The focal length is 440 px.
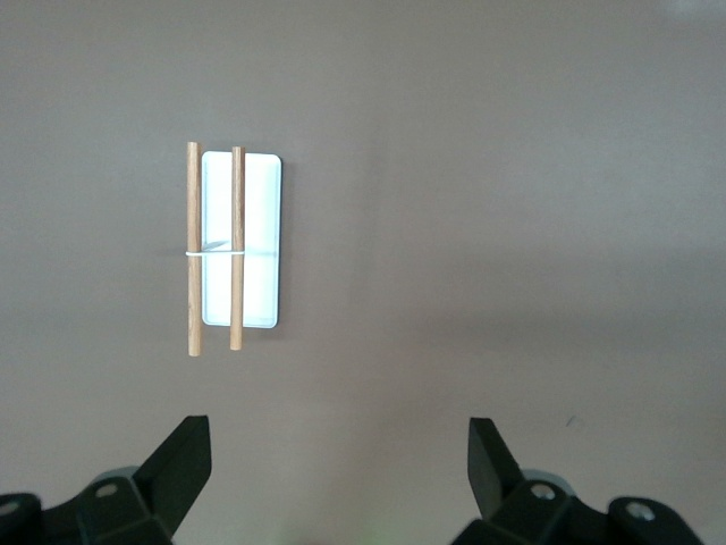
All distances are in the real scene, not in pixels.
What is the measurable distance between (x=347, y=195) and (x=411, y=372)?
0.27 metres

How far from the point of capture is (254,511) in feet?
2.24

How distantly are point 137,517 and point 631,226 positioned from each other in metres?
0.69

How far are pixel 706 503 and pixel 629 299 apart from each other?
360mm

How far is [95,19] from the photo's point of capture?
0.57m

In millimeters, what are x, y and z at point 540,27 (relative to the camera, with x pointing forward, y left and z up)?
(579, -231, 331)

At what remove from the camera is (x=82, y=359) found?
2.112 feet

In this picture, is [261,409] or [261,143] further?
[261,409]

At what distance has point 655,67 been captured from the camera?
587 millimetres

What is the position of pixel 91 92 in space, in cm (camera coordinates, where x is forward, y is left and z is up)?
(58.7, 37.1, 24.9)

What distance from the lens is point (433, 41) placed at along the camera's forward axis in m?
0.58

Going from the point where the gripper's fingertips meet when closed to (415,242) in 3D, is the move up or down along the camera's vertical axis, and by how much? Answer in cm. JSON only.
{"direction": "up", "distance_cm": 11.2}

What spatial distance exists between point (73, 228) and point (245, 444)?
400 millimetres

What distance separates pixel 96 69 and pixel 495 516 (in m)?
0.70

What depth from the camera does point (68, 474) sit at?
0.67m

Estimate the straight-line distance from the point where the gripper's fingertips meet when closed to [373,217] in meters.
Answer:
0.47

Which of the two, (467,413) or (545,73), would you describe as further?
(467,413)

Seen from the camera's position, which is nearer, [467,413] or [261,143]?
[261,143]

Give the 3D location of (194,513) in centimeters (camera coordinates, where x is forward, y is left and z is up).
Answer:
(68.4, 27.0, -37.1)

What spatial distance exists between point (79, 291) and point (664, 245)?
84.2 cm

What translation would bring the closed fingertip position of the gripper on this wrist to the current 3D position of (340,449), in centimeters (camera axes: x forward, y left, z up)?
(50.4, 2.9, -19.9)

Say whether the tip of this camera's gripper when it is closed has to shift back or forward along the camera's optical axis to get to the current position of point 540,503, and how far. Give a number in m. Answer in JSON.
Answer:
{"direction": "back", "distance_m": 0.064}

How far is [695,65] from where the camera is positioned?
587 millimetres

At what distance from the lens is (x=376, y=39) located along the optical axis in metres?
0.58

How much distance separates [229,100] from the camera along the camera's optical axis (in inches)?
23.23
